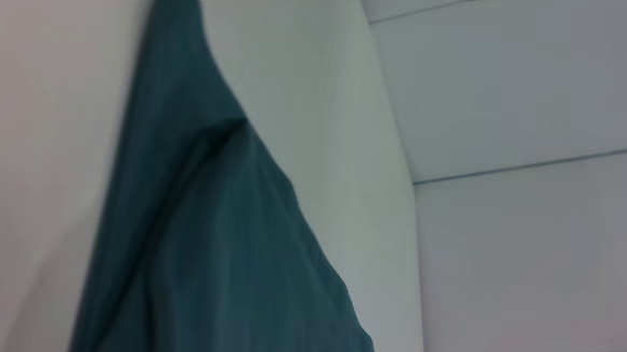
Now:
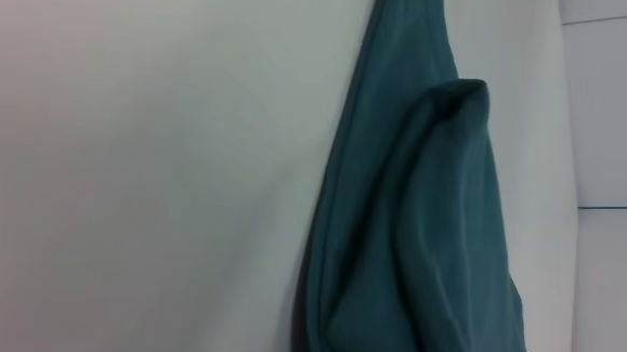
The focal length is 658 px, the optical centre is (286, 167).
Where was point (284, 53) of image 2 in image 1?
[36, 133]
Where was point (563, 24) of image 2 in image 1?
[371, 22]
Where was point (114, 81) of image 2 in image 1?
out of view
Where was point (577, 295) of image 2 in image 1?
[422, 260]
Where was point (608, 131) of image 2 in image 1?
[426, 111]
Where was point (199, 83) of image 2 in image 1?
out of view
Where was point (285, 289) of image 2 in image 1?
[66, 331]
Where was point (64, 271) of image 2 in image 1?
out of view
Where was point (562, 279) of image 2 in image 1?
[402, 251]
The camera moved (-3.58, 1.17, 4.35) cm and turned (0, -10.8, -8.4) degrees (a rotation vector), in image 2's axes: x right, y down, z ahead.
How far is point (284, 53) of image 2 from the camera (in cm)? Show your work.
Match in image 1: (36, 133)
Lens distortion: small
Corrected for the turn = (36, 133) rotated by (0, 10.8, 8.4) degrees = (177, 109)
Parallax in x = 177 − 284 = -107 px
Pixels from centre = 177 − 286 = -109 px
Depth = (focal length × move right − pixels from centre × move ahead) / parallax = (658 × (-3.58) − (-109) × 4.35) / (-107) = (-2355.64 − (-474.15)) / (-107) = -1881.49 / (-107) = 17.6 cm
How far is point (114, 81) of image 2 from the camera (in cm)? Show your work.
Match in image 1: out of view, so can't triangulate
Depth ≈ 11.9 cm
